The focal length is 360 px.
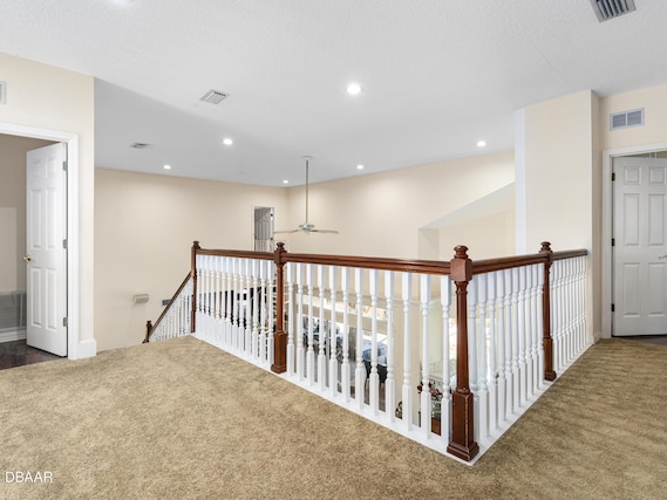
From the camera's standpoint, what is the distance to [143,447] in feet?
6.13

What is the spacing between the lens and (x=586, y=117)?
147 inches

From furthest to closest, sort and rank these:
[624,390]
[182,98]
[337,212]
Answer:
1. [337,212]
2. [182,98]
3. [624,390]

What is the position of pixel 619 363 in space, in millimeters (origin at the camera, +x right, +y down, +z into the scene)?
(2449, 974, 3087)

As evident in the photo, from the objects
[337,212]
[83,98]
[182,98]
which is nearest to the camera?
[83,98]

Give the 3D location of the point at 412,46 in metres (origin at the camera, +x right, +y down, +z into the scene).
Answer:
(0.63, -1.63, 2.88)

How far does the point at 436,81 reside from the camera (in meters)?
3.50

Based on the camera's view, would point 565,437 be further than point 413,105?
No

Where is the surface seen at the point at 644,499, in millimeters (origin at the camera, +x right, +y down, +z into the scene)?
(1278, 1028, 1483)

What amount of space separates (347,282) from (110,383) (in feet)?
6.54

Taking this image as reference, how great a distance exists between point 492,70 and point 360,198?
220 inches

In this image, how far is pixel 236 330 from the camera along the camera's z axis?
136 inches

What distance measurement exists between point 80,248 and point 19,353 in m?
1.36

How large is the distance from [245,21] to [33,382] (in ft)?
10.3

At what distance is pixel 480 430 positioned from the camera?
1.87 meters

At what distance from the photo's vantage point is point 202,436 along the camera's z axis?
1975mm

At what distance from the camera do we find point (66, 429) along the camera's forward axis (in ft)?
6.78

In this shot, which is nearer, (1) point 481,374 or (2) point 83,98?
(1) point 481,374

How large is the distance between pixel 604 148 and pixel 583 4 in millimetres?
2093

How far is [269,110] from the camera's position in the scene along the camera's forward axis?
14.2 feet

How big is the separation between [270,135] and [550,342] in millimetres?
4354

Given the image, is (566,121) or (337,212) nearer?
(566,121)

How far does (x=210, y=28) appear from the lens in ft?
8.63
